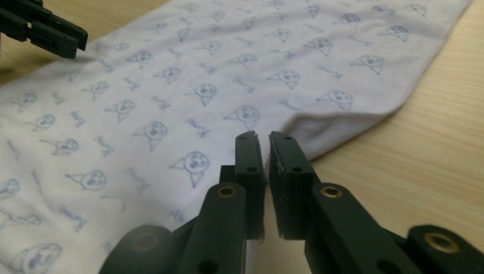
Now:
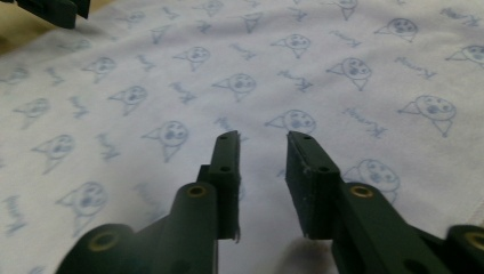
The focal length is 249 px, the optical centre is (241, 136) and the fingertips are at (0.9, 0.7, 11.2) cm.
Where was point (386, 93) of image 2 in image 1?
[342, 55]
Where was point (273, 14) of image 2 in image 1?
[263, 17]
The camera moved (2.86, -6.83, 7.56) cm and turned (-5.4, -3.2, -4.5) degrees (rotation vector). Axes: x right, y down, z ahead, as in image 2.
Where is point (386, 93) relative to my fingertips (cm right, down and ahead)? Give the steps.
Same point in image 1: (342, 55)
Lens distortion: small
With the camera's turn undone = (342, 55) rotated by (5.4, 3.2, 4.5) degrees = (370, 35)
Parallax in y = 35 - 93 = -58 px
Pixels from centre = 35 - 136 = -101 px
Depth = (focal length * move down - pixels from centre * move ahead) / parallax = (249 * (-6.83) - (-101) * 7.56) / (-58) = (-1700.67 - (-763.56)) / (-58) = -937.11 / (-58) = 16.2 cm
Right of the camera = (x - centre x) * depth / focal length = (386 - 241) * 16.2 / 249 = 9.4 cm
Down from the camera = (y - centre y) * depth / focal length = (93 - 136) * 16.2 / 249 = -2.8 cm
Offset = (right, down, depth) - fingertips = (9.4, -2.8, 16.2) - (0.9, 0.7, 11.2) = (8.5, -3.5, 5.0) cm
Is that point where the fingertips would close? no
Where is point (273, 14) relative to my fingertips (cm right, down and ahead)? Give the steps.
Same point in image 1: (263, 17)
Lens distortion: small
With the camera's turn undone = (263, 17) rotated by (5.4, 3.2, 4.5) degrees = (289, -12)
Parallax in y = -12 - 14 = -26 px
Pixels from centre = -12 - 136 = -148 px
Depth = (focal length * move down - pixels from centre * move ahead) / parallax = (249 * (-6.83) - (-148) * 7.56) / (-26) = (-1700.67 - (-1118.88)) / (-26) = -581.79 / (-26) = 22.4 cm
Right of the camera = (x - centre x) * depth / focal length = (273 - 241) * 22.4 / 249 = 2.9 cm
Down from the camera = (y - centre y) * depth / focal length = (14 - 136) * 22.4 / 249 = -11.0 cm
Offset = (right, down, depth) - fingertips = (2.9, -11.0, 22.4) - (0.9, 0.7, 11.2) = (2.0, -11.7, 11.2) cm
Is that point where the fingertips would close? no
